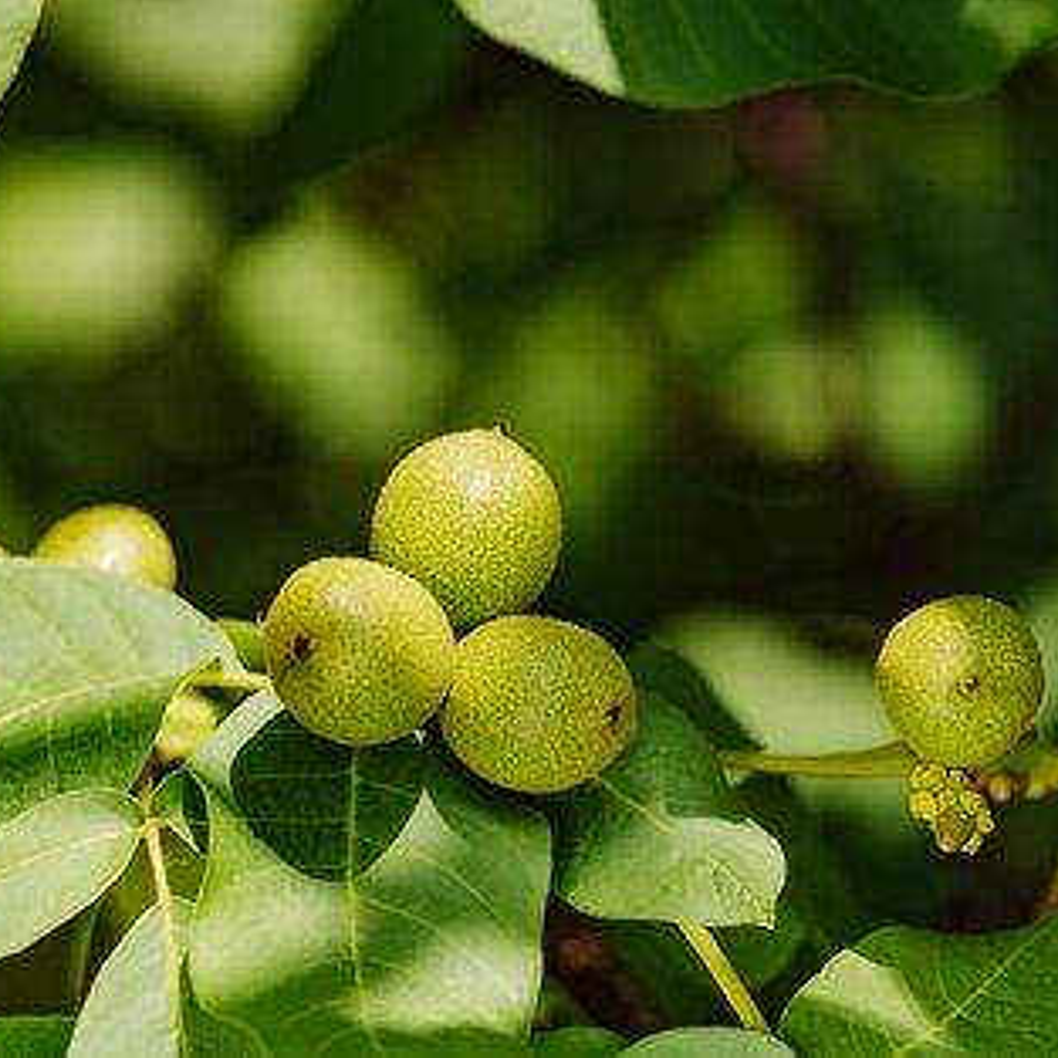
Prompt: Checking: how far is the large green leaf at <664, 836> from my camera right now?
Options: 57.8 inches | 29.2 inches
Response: 29.2 inches

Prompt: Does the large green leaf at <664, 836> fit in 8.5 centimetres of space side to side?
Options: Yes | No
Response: Yes

